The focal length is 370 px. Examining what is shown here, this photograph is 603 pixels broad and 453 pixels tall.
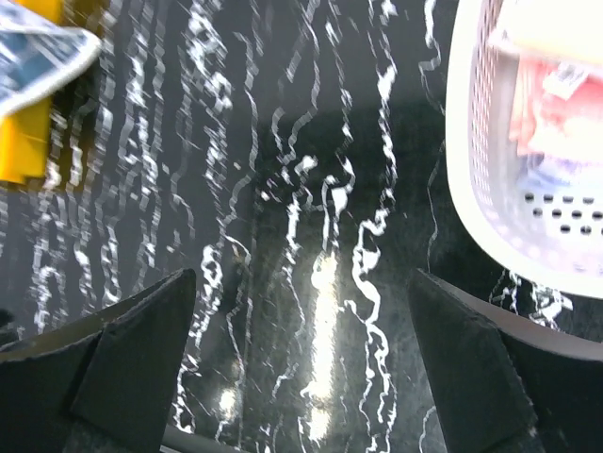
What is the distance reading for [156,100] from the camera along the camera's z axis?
447 mm

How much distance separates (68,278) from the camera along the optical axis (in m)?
0.50

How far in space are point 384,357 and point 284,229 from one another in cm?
14.8

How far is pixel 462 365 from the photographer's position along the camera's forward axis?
0.10m

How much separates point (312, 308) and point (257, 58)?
26.3 cm

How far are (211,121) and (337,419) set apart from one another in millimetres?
329

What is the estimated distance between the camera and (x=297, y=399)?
345 millimetres

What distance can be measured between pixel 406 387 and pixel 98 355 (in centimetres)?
27.9

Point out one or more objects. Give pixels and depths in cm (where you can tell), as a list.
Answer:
- yellow bin (21, 142): 50.1 cm
- white mesh basket (471, 189)

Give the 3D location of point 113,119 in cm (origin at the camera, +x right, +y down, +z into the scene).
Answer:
(-25.1, -14.5, 47.8)

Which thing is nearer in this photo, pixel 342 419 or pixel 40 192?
pixel 342 419

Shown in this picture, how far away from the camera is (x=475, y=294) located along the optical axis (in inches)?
11.28

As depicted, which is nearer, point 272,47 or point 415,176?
point 415,176

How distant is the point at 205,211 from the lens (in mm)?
404

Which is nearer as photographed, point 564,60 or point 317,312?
point 564,60

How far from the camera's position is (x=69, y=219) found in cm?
50.5

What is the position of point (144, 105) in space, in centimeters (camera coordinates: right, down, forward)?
(-20.0, -15.5, 45.5)

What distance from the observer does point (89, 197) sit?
489 millimetres
